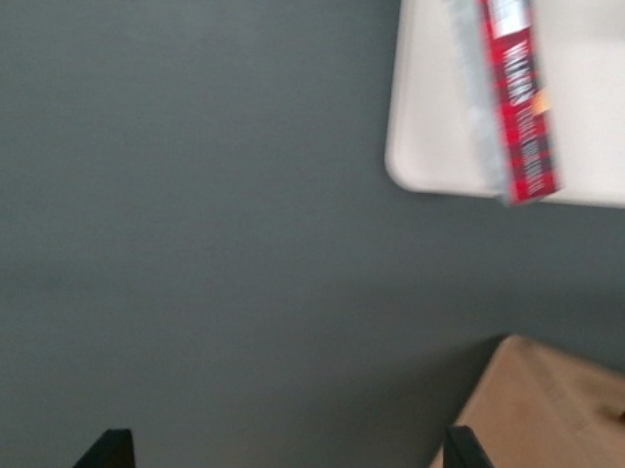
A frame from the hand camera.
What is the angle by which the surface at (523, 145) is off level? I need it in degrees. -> Approx. 3 deg.
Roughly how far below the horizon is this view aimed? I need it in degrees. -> Approx. 73 deg.
